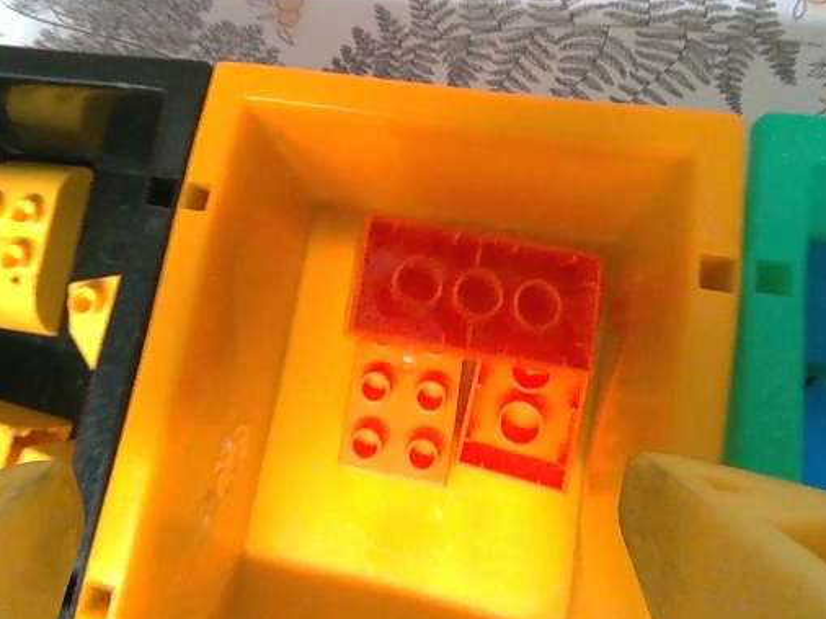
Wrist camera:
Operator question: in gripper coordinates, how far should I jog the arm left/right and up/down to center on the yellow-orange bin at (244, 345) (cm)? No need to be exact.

left 3, then down 3

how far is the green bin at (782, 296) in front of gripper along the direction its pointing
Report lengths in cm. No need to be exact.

4

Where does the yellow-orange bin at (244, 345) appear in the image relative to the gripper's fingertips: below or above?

above

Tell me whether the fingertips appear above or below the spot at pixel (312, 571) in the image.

above

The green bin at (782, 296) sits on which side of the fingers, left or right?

right

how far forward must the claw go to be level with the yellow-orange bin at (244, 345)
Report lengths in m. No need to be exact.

0.08

